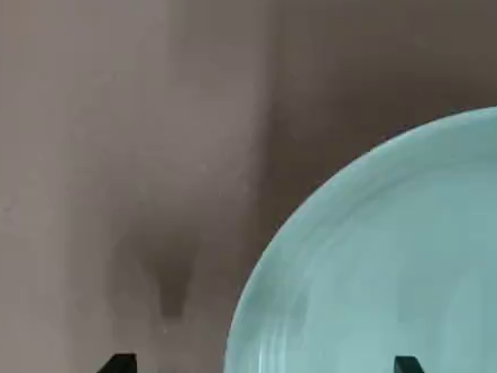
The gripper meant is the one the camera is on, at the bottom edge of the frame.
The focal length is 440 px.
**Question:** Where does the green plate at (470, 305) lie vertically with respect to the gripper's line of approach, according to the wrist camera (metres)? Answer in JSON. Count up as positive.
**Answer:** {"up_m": 0.016}

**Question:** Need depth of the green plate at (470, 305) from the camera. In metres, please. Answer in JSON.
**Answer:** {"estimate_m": 0.169}

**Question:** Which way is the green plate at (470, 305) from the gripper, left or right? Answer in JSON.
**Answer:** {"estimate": "right"}

